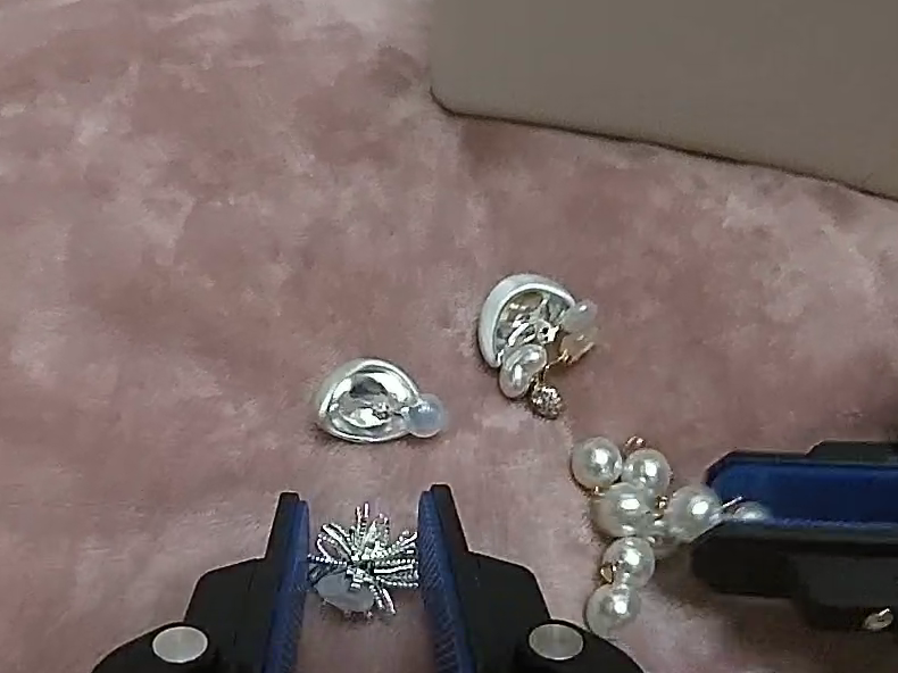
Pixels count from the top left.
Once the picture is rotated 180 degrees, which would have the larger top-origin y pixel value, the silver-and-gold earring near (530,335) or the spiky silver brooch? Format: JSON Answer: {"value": "the silver-and-gold earring"}
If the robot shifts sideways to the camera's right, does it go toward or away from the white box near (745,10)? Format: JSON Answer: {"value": "toward"}
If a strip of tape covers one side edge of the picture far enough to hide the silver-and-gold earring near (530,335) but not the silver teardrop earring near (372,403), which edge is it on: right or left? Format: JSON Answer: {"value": "right"}
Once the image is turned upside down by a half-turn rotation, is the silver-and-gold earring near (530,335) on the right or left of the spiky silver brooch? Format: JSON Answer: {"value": "left"}
